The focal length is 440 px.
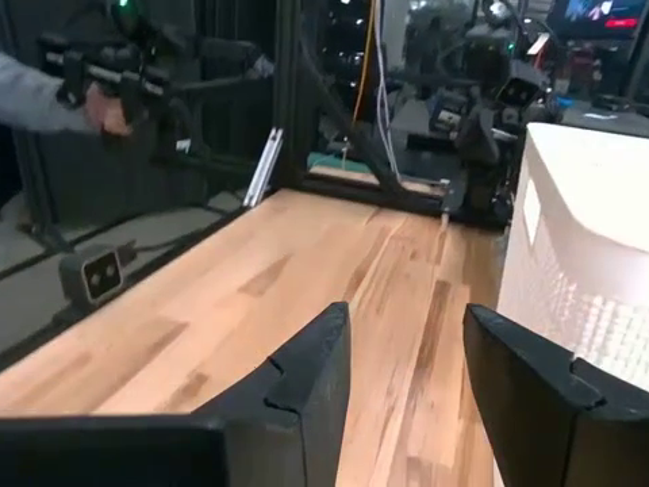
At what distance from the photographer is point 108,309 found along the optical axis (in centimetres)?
45.7

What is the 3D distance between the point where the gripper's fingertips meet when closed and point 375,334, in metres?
0.34

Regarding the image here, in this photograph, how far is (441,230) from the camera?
2.244ft

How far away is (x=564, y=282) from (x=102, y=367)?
14.29 inches

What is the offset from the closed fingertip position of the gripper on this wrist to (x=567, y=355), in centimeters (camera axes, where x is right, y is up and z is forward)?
(2.0, 0.0, -3.5)

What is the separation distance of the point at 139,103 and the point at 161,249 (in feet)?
1.27

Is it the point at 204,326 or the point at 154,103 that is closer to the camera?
the point at 204,326

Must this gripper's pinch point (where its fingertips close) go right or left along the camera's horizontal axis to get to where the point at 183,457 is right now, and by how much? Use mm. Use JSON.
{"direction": "left", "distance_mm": 34}

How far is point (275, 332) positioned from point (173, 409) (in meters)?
0.12

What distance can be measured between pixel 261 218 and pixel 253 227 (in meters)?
0.04

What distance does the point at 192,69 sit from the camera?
92.4cm

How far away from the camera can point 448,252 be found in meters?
0.61

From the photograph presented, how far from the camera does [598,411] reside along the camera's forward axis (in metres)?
0.05

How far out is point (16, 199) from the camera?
9.409ft

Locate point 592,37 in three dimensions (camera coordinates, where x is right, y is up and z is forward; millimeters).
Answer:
(784, 605, 1200)

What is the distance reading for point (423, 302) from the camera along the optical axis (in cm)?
49.1

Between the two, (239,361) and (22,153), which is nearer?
(239,361)

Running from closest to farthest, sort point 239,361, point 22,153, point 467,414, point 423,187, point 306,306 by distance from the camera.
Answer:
point 467,414, point 239,361, point 306,306, point 423,187, point 22,153

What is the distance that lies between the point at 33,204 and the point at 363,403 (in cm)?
272.0

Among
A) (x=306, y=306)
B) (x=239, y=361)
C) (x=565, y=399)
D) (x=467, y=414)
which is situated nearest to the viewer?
(x=565, y=399)

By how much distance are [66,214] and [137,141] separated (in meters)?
2.03

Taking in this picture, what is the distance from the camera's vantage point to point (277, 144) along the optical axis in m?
0.80

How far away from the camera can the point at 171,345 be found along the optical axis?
410 mm

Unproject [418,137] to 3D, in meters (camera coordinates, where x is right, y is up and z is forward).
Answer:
(0.251, 0.282, 1.146)

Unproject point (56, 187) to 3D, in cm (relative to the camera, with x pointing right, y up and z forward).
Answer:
(-143.4, 30.2, 251.1)

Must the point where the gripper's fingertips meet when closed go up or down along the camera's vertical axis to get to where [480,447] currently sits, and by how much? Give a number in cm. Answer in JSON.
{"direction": "down", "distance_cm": 13.4}

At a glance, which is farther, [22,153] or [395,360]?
[22,153]
